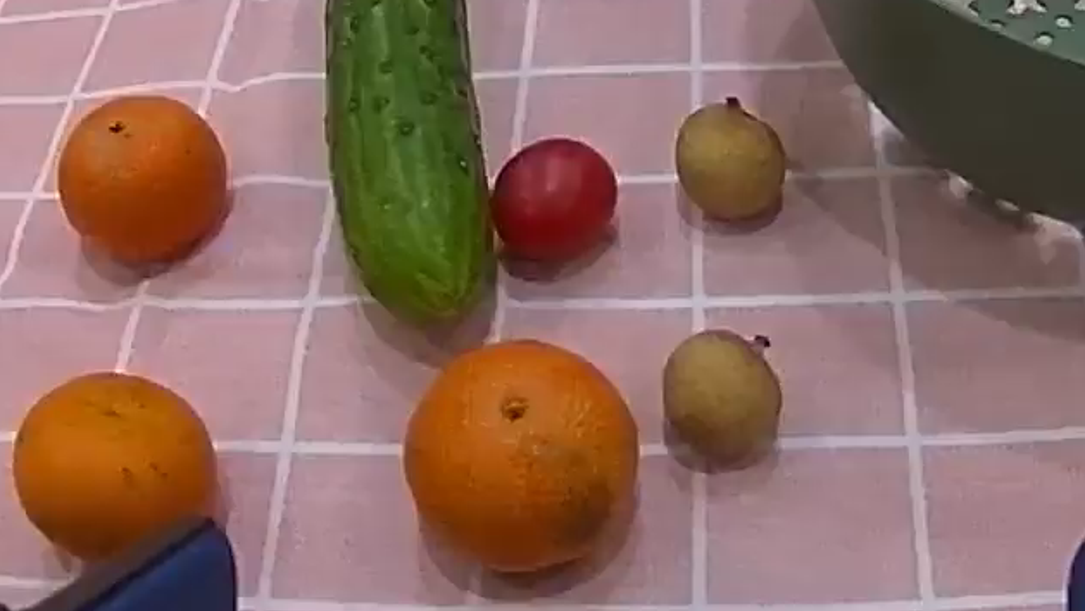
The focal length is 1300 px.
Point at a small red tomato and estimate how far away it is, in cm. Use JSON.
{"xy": [554, 197], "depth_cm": 30.3}
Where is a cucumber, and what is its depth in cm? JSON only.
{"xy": [411, 182], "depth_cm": 29.0}
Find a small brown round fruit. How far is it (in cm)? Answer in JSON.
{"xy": [718, 377], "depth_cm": 27.0}
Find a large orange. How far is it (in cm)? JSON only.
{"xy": [516, 439], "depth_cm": 24.7}
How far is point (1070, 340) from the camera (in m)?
0.29
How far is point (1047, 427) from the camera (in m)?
0.28
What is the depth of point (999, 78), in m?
0.26
